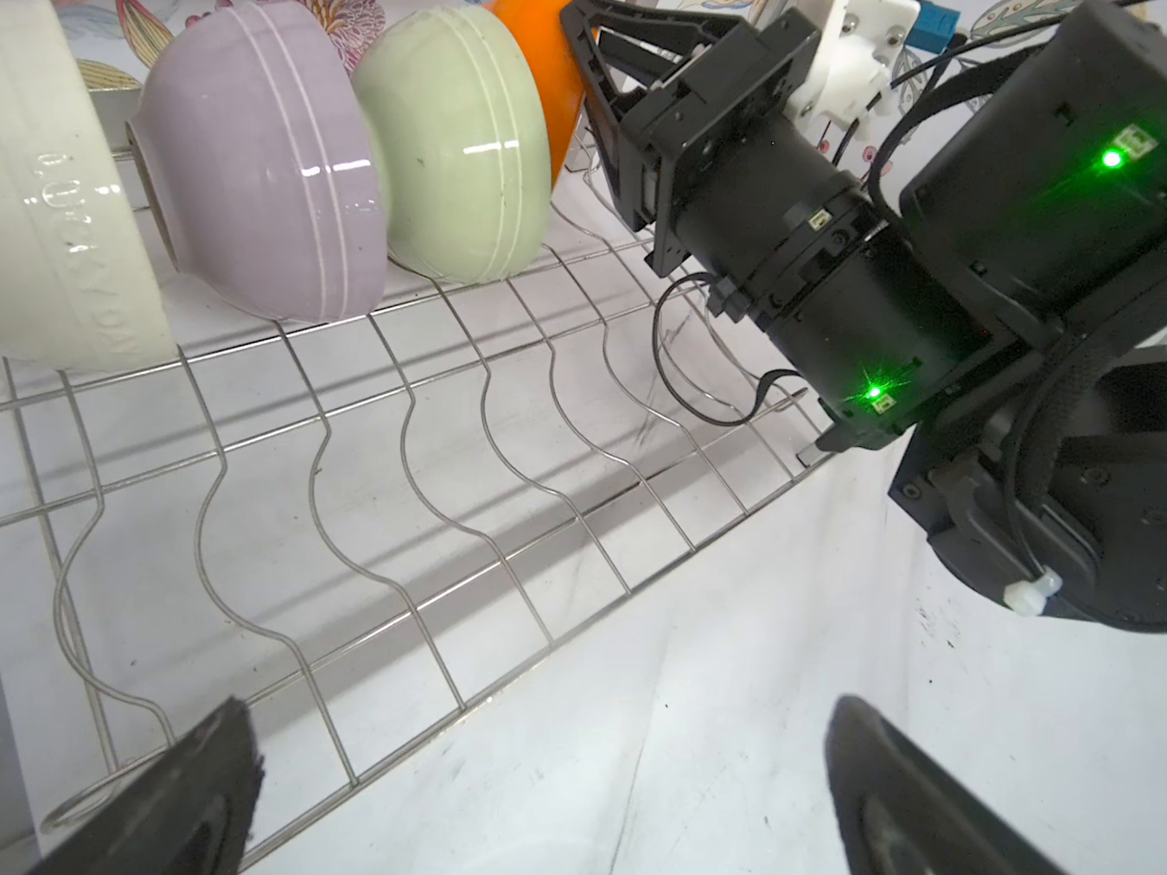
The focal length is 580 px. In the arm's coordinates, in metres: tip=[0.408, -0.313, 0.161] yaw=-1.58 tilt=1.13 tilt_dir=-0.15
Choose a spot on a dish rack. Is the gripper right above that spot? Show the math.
Dish rack: pixel (350, 437)
Where the gripper would land: (415, 810)
Gap right in the image ≈ -0.048 m
Gap up in the image ≈ 0.137 m
Image right, in the arm's axes = (cos(yaw), sin(yaw)) = (cos(-1.58), sin(-1.58)) = (-0.009, -1.000)
Image up, in the arm's axes = (-sin(yaw), cos(yaw)) = (1.000, -0.009)
Move = gap right × image right + gap up × image up = -0.048 × (-0.009, -1.000) + 0.137 × (1.000, -0.009) = (0.137, 0.047) m
New position = tip + move = (0.408, -0.313) + (0.137, 0.047) = (0.545, -0.266) m
Length of the move = √(0.137² + 0.047²) = 0.145 m
Lined up (within 0.02 m)? 0.145 ≥ 0.02, so no
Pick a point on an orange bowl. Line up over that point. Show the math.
Orange bowl: pixel (536, 33)
Where the gripper would land: (415, 810)
Gap right in the image ≈ 0.003 m
Gap up in the image ≈ 0.264 m
Image right, in the arm's axes = (cos(yaw), sin(yaw)) = (cos(-1.58), sin(-1.58)) = (-0.009, -1.000)
Image up, in the arm's axes = (-sin(yaw), cos(yaw)) = (1.000, -0.009)
Move = gap right × image right + gap up × image up = 0.003 × (-0.009, -1.000) + 0.264 × (1.000, -0.009) = (0.264, -0.005) m
New position = tip + move = (0.408, -0.313) + (0.264, -0.005) = (0.672, -0.318) m
Length of the move = √(0.264² + (-0.005)²) = 0.264 m
Lined up to begin with (within 0.02 m)? 0.264 ≥ 0.02, so no
